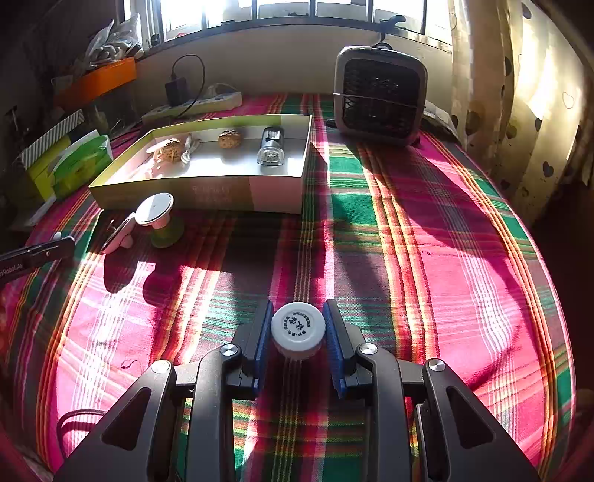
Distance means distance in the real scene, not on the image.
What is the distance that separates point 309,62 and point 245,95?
0.599 feet

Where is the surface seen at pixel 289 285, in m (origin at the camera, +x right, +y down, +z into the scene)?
(-0.003, 0.023, 0.142)

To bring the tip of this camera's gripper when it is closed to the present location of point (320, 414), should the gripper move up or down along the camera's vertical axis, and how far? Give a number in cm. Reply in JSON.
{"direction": "down", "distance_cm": 4.7}

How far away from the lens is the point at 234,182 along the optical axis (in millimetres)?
162

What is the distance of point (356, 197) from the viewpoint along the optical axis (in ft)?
0.633

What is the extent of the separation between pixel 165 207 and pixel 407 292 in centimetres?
17.8

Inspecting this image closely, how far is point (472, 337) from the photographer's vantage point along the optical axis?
0.109m

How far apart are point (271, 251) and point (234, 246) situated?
28 mm

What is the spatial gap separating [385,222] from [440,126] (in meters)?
0.320

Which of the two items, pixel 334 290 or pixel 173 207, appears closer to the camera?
pixel 334 290

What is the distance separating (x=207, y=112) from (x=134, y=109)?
0.338m

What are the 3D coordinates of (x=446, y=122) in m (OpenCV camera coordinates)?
(0.286, -0.240, 0.314)

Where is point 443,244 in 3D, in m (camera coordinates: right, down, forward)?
(0.122, -0.003, 0.160)

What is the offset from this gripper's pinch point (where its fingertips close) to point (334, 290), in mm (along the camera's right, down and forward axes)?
(23, -10, 9)

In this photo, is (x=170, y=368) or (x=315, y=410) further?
(x=315, y=410)

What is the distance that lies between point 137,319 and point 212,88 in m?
0.505

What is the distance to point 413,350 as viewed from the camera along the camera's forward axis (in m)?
0.110

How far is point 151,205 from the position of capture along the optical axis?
148 millimetres

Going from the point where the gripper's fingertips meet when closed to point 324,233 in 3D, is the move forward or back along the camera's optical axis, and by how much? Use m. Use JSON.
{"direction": "forward", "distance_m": 0.038}

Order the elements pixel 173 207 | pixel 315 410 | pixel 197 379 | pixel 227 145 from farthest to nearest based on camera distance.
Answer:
pixel 227 145 > pixel 173 207 > pixel 315 410 > pixel 197 379

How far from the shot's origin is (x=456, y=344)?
109 mm

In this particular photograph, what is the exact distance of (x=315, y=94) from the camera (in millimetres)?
468

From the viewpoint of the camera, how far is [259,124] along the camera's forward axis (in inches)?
10.19

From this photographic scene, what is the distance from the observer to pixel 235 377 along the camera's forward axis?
0.221 ft

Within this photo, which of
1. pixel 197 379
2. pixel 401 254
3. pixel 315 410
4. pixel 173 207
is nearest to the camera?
pixel 197 379

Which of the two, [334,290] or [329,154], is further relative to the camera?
[329,154]

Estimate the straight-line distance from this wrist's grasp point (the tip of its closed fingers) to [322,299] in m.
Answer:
0.018
